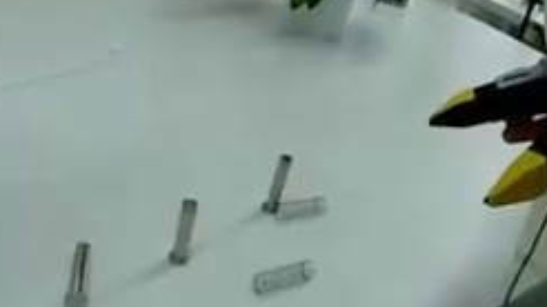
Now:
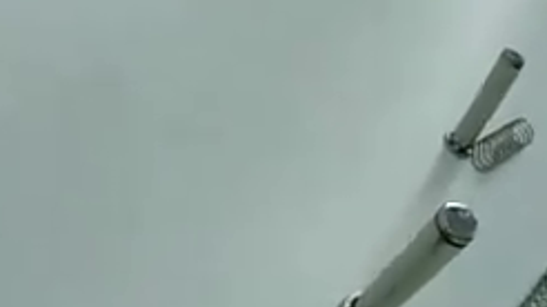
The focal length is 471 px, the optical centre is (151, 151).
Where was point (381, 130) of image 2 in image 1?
[226, 197]
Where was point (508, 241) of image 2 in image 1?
[283, 250]
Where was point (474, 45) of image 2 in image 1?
[328, 160]
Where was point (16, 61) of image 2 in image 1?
[60, 151]
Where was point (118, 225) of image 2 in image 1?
[90, 214]
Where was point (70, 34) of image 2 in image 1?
[86, 142]
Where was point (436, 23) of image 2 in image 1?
[305, 148]
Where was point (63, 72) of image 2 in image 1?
[80, 158]
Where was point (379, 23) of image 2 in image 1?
[258, 147]
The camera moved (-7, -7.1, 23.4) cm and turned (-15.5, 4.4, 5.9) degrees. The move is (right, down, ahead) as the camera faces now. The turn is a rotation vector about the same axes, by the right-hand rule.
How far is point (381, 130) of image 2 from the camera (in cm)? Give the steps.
In image 1: (226, 197)
Lens distortion: too large to triangulate
Estimated depth ~ 19.6 cm
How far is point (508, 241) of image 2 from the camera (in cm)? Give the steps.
In image 1: (283, 250)
Lens distortion: too large to triangulate
Estimated depth ~ 15.8 cm
